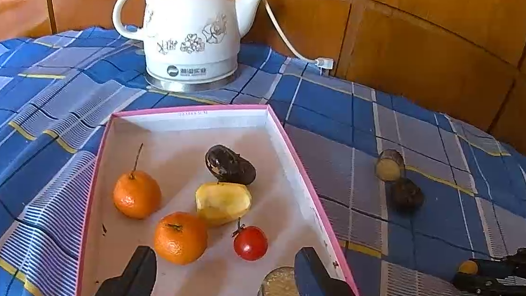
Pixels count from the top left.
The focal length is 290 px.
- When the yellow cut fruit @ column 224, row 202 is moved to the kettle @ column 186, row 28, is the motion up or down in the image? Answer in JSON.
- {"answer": "up"}
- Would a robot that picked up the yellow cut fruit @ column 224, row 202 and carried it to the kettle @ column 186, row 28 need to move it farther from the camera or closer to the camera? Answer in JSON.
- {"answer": "farther"}
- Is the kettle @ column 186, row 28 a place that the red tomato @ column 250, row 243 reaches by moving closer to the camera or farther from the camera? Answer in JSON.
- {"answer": "farther"}
